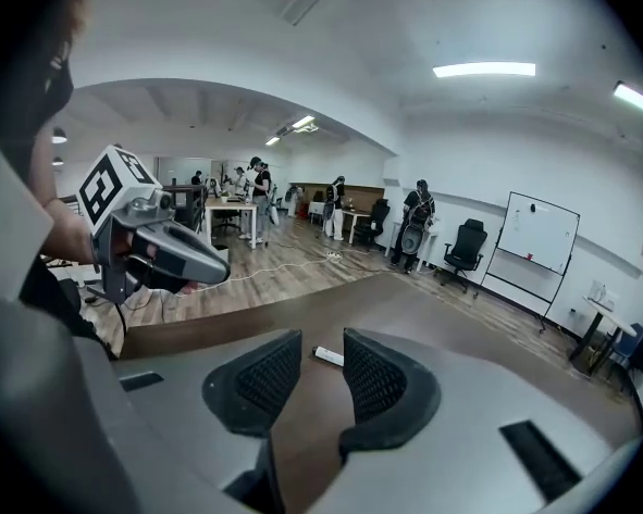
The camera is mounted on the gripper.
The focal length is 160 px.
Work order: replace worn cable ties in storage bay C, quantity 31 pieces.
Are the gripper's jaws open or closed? The gripper's jaws are open.
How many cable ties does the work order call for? The work order calls for 31 pieces.
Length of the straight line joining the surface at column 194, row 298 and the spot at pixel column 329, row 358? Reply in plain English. The distance of the surface at column 194, row 298 from the spot at pixel column 329, row 358 is about 167 cm.
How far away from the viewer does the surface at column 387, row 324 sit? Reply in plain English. By my estimate, the surface at column 387, row 324 is 37 cm from the camera.
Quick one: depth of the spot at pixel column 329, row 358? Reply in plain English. The distance between the lens and the spot at pixel column 329, row 358 is 26 cm.
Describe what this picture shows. A gripper with black textured fingers is held over a brown surface in a large white-walled room, with people standing at tables, office chairs and a whiteboard in the background.
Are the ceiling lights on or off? They are on.
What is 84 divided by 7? 84 divided by 7 is 12.
